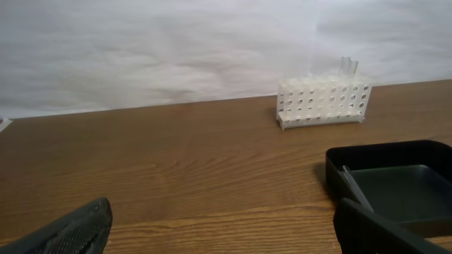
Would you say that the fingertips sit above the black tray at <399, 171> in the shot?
No.

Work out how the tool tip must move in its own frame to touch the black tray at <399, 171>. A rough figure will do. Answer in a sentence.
Go 261mm right, 143mm down and 229mm forward.

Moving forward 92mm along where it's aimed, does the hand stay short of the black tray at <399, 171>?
Yes

